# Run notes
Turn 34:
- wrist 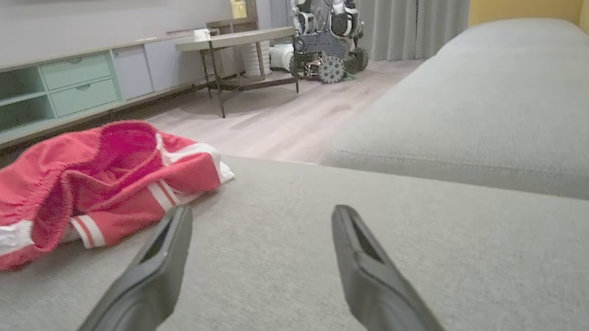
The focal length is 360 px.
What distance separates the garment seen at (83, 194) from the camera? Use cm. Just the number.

29.9

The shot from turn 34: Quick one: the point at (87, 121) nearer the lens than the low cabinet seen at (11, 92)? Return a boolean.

false

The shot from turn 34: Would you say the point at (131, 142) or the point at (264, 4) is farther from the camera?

point at (264, 4)

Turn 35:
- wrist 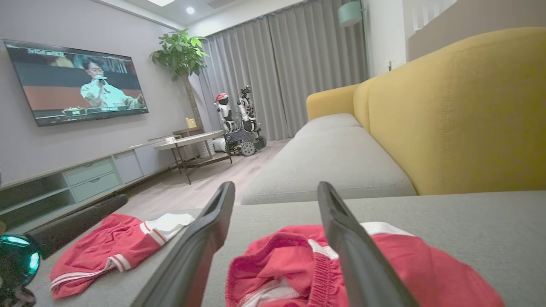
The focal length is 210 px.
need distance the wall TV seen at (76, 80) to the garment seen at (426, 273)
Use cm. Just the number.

293.2

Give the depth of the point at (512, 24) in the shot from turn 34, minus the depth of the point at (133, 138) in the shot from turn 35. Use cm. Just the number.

-56.4

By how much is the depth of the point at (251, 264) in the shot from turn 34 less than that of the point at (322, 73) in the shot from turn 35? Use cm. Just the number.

316.2

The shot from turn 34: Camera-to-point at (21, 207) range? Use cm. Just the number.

27.4

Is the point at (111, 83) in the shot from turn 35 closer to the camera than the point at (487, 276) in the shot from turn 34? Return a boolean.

false

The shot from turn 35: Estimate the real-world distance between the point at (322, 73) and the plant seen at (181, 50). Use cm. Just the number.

219.7

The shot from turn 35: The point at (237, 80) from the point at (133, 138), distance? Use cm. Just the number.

205.9

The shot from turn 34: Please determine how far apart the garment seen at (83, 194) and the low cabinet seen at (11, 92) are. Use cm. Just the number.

204.0

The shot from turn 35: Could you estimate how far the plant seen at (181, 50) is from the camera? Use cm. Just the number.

306.5

